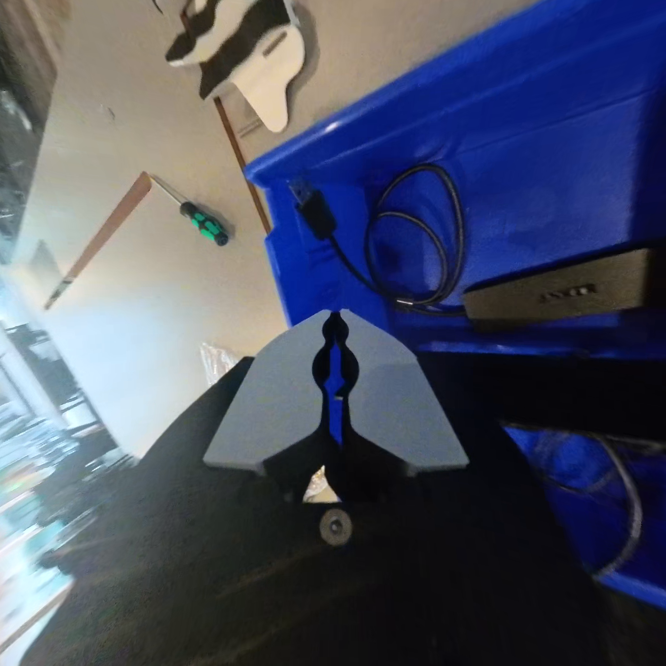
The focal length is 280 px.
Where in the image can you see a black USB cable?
[414, 234]

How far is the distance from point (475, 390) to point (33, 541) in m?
6.313

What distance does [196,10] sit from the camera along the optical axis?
20.5 cm

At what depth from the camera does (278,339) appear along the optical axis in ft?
0.345

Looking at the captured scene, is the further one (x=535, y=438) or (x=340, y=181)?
(x=535, y=438)

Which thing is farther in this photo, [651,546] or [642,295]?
[651,546]

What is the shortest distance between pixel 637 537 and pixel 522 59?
26.7 cm

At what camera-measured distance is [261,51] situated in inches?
7.74

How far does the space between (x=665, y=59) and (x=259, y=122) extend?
0.238 m

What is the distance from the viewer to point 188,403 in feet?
1.837

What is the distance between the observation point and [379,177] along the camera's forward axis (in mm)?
189

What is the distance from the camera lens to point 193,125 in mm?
274

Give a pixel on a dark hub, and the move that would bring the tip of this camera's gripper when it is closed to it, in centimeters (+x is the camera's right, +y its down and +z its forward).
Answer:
[558, 288], offset (13.2, -1.7, 2.0)

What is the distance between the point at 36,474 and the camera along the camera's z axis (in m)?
3.441

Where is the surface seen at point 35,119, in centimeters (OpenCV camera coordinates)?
(-201.1, -144.4, 188.7)

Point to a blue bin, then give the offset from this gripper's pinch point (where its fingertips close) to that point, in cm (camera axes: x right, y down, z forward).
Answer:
[504,118], offset (7.7, -8.8, -1.8)

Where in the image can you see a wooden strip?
(97, 241)

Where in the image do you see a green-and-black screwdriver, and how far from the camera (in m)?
(205, 223), 0.296 m

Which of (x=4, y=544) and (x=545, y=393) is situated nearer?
(x=545, y=393)

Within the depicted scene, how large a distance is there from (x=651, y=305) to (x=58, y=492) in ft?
10.307

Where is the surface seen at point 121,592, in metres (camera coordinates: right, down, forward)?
(-0.032, 0.039, 0.042)

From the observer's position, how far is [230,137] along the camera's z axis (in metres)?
0.255
